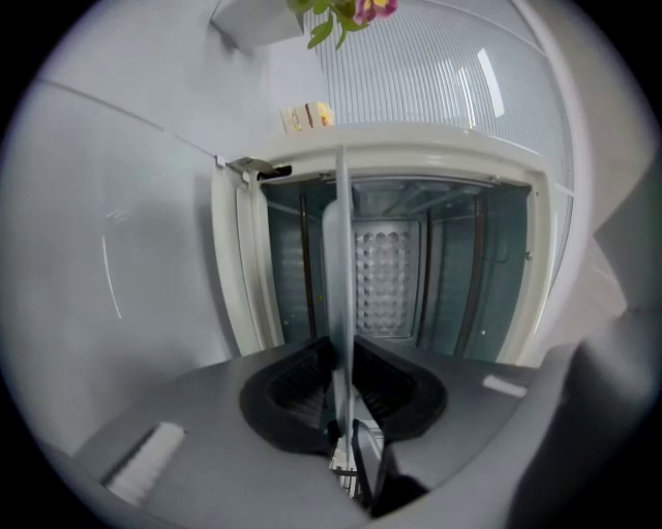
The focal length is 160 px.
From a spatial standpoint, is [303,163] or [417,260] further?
[417,260]

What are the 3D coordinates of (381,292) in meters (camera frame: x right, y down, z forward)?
(0.106, 0.068, 0.334)

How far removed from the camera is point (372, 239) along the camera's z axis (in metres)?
0.318

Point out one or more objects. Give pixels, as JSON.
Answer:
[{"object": "tray", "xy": [338, 269]}]

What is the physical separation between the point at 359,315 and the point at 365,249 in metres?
0.156

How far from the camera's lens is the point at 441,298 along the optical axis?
24.6cm

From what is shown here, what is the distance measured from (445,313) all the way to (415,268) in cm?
11.3

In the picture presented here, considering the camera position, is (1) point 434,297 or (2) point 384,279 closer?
(1) point 434,297

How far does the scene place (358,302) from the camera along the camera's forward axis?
13.71 inches

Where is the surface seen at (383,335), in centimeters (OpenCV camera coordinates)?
(12.2, 18.0, 35.3)

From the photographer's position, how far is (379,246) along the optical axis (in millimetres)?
318

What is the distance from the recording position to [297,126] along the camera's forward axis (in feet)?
0.598

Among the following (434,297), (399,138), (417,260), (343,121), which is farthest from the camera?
(343,121)

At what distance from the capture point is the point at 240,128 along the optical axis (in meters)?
0.103

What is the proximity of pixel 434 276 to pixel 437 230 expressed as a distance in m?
0.084

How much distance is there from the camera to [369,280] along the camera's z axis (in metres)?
0.334

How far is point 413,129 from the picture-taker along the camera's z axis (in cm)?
7.7
